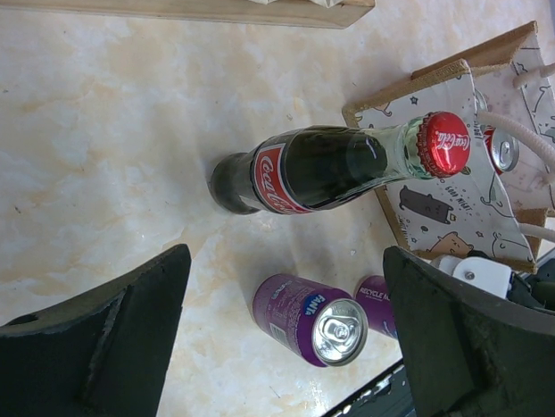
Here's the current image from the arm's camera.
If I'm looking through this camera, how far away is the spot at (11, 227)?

0.273 meters

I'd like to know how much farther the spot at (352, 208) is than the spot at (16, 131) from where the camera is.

0.149 meters

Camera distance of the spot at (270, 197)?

0.239 meters

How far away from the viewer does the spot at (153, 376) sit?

0.112 meters

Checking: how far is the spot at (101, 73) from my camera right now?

0.303 meters

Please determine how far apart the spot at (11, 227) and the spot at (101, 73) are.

0.145 meters

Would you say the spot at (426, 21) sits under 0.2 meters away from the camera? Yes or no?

No

